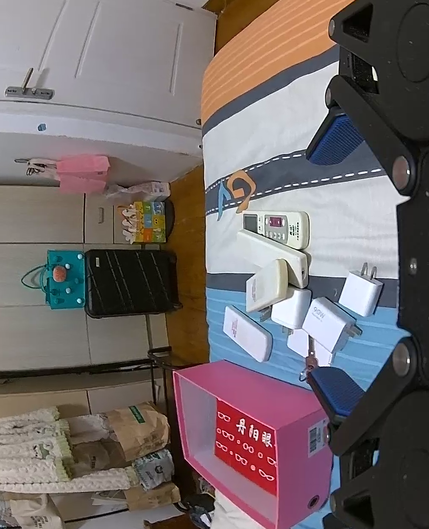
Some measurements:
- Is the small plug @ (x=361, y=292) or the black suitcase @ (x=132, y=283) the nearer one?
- The small plug
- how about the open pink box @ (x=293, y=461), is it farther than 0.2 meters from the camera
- Yes
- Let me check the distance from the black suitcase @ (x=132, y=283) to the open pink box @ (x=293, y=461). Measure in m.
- 1.45 meters
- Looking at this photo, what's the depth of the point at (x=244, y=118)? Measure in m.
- 0.53 meters
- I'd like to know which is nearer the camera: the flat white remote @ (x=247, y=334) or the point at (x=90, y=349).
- The flat white remote @ (x=247, y=334)
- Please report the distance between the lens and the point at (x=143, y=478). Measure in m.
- 1.44 meters
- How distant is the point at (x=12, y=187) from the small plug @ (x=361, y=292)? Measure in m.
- 1.93 meters
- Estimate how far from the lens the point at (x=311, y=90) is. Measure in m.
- 0.39 meters
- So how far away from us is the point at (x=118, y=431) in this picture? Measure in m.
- 1.48 meters
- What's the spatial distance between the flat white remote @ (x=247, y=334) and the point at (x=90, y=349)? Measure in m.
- 1.42 meters
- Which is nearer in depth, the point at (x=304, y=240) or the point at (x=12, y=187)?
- The point at (x=304, y=240)
